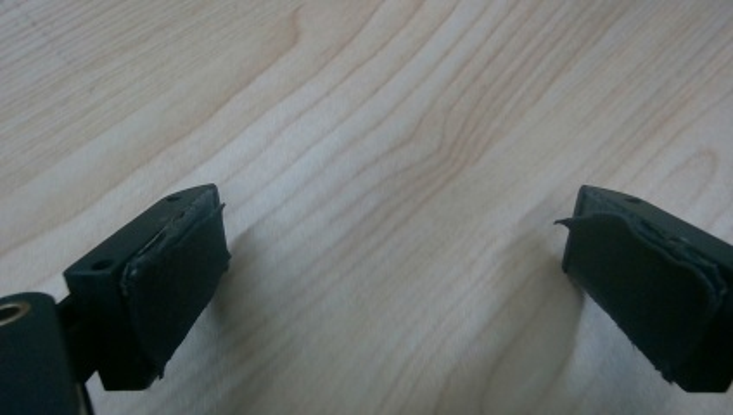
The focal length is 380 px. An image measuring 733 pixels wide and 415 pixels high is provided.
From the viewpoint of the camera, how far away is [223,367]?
88 millimetres

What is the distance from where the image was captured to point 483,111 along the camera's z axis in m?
0.117

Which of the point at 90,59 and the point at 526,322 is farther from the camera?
the point at 90,59

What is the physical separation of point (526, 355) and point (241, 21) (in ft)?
0.450

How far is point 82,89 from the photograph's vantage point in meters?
0.120

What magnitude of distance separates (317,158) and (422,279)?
4.6 centimetres

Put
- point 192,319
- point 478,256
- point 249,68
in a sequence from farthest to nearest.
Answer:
1. point 249,68
2. point 478,256
3. point 192,319

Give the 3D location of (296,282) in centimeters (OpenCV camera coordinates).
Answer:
(-1.8, 1.9, 9.6)

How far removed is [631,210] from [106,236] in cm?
12.5

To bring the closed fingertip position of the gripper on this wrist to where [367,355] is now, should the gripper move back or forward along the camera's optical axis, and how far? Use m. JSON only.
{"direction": "back", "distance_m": 0.023}

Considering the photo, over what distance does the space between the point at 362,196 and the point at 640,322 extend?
6.8 cm

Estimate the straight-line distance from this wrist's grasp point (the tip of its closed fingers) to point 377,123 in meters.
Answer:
0.028

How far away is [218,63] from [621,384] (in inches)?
5.72

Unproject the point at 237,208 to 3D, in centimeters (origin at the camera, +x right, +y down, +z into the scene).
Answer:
(-3.6, 0.0, 10.4)

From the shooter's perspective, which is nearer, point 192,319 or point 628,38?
point 192,319

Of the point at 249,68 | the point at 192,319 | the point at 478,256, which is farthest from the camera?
the point at 249,68

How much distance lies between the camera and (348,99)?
11.8 cm

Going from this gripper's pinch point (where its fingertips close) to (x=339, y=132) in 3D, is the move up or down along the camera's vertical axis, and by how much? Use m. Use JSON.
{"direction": "up", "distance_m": 0.025}

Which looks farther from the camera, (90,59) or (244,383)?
(90,59)

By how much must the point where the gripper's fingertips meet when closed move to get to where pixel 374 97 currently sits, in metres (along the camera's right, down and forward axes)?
(-0.007, -0.037, 0.007)

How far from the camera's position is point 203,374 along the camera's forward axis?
87 millimetres

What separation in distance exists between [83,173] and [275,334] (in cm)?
7.5

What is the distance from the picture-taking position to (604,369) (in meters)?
0.088

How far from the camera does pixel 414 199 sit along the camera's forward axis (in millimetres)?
105

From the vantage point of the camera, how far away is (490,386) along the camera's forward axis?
8.6cm

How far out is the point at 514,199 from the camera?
0.105m

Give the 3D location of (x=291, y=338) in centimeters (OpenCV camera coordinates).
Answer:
(-1.8, 3.1, 9.0)
